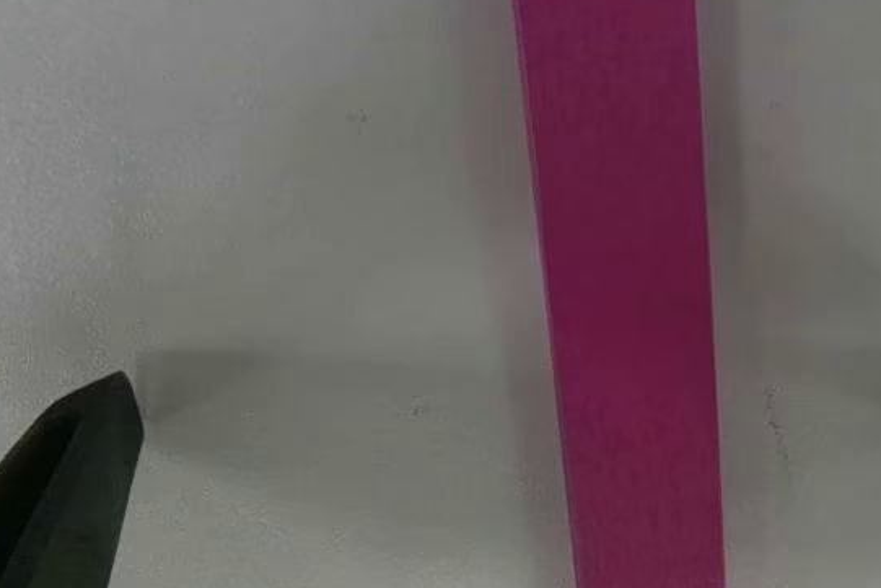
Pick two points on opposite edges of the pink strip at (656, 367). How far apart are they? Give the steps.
True size ~ 1.8 cm
Endpoints: (554, 376), (715, 363)
Apparent size = sqrt((715 - 554)**2 + (376 - 363)**2) = 162 px
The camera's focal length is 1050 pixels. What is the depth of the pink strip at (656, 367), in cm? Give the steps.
Distance from the camera = focal length * true size / apparent size = 1050 * 1.8 / 162 = 11.7 cm
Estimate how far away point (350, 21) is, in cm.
11.1
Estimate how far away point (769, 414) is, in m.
0.129
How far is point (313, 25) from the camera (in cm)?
11.1
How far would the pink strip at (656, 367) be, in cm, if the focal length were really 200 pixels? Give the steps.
Distance from the camera = focal length * true size / apparent size = 200 * 1.8 / 162 = 2.2 cm
